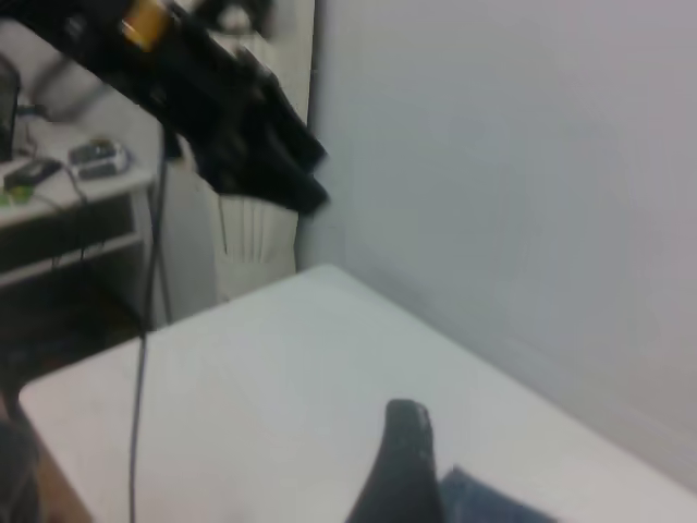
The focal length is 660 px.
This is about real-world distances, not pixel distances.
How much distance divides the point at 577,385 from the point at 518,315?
0.444 feet

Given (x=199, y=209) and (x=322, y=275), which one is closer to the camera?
(x=322, y=275)

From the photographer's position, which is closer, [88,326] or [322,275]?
[322,275]

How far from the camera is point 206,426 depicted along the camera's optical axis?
0.933m

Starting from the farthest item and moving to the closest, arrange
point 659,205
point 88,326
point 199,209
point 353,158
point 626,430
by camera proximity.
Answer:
point 88,326
point 199,209
point 353,158
point 626,430
point 659,205

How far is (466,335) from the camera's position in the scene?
45.64 inches

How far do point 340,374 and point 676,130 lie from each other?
1.858ft

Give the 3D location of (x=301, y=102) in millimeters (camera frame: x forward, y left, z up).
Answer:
(1175, 75, 292)

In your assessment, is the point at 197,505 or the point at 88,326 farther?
the point at 88,326

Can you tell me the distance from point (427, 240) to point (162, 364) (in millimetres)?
485

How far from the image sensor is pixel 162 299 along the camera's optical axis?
85.47 inches

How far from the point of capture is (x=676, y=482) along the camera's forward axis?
905 millimetres

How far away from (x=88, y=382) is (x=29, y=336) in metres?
1.376

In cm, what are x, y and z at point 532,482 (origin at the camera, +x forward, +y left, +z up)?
(86.9, -24.5, -27.9)

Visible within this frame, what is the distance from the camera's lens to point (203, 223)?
69.37 inches

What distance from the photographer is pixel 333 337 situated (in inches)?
43.43

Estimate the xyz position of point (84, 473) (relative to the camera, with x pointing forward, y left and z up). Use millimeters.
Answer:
(863, 334, -265)

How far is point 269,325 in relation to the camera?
1.129 metres

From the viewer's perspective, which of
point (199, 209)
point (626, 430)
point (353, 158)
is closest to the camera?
point (626, 430)

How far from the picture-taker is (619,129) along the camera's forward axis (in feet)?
2.687

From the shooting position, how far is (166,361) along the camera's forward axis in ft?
3.439

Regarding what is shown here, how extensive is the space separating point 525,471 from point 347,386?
0.278 metres

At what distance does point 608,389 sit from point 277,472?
0.494m
